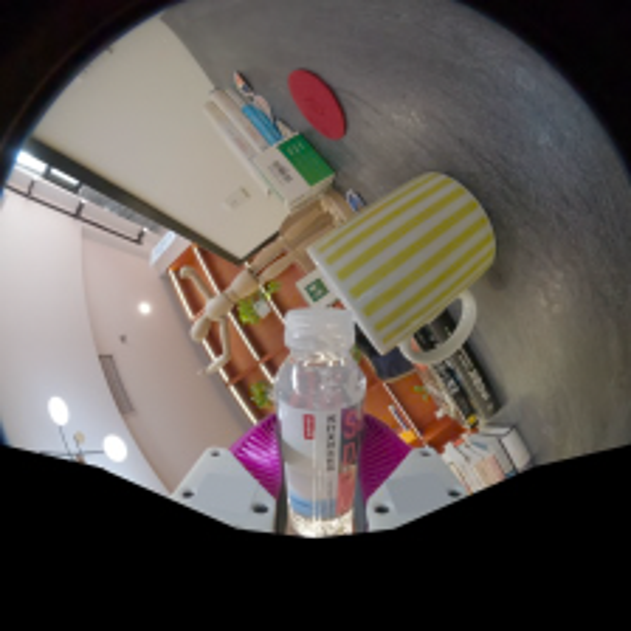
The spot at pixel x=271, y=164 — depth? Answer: 27.6 cm
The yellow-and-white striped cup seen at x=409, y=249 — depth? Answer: 11.2 cm
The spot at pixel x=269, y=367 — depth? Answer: 240.6 cm
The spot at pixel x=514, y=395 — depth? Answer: 18.4 cm
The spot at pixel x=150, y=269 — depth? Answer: 244.4 cm
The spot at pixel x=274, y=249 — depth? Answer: 36.7 cm
